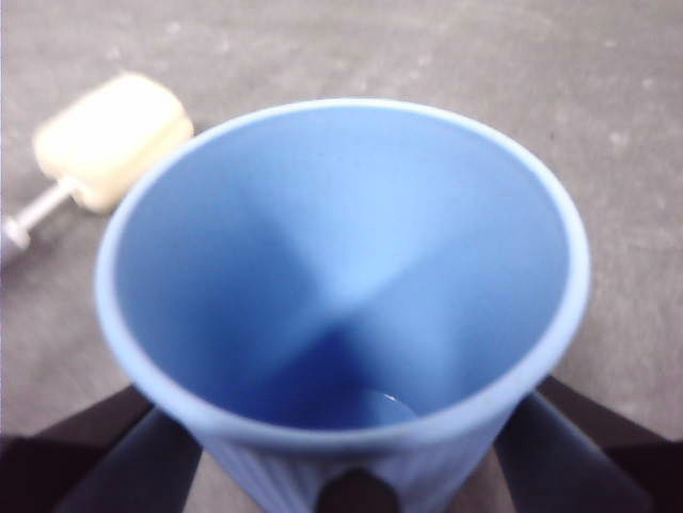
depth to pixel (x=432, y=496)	0.08 metres
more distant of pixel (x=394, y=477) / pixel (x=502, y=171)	Pixel (x=502, y=171)
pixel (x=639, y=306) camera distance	0.21 metres
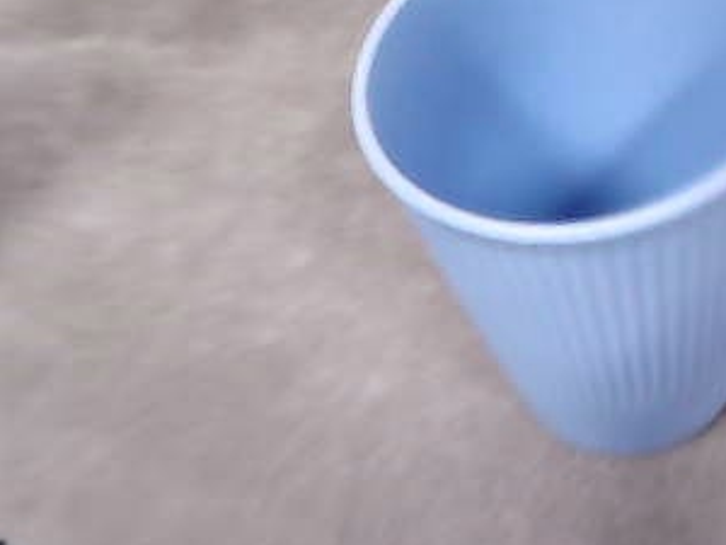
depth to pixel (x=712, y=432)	0.26 metres
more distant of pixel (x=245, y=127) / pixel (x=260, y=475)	Pixel (x=245, y=127)
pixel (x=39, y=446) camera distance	0.32 metres
